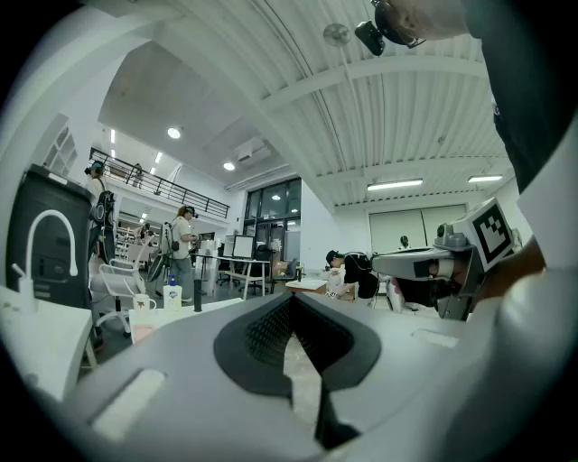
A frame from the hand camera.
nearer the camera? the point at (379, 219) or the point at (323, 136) the point at (323, 136)
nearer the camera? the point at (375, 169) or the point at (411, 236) the point at (375, 169)
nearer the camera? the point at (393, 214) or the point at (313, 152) the point at (313, 152)
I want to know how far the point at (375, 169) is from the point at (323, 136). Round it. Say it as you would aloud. one hundred twenty-seven centimetres
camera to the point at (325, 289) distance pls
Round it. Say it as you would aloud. one hundred ninety-two centimetres
